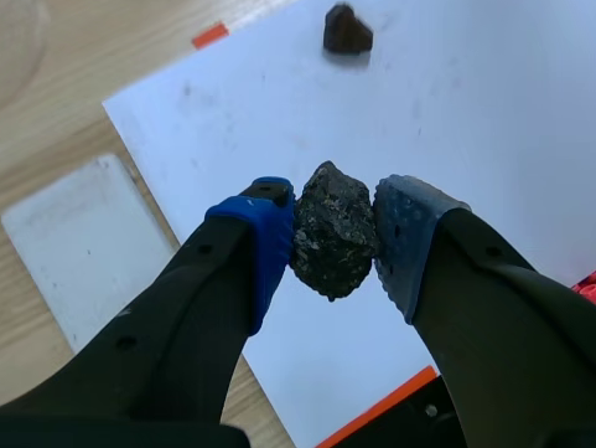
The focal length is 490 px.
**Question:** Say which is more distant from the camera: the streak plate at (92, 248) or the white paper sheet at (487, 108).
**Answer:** the white paper sheet

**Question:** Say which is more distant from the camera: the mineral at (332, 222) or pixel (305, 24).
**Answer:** pixel (305, 24)

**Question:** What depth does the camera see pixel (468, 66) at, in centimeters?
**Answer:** 26.3 centimeters

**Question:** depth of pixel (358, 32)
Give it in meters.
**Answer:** 0.246 meters

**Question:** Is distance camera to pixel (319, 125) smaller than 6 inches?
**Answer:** no

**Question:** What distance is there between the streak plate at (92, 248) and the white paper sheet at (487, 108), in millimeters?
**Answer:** 214 millimeters

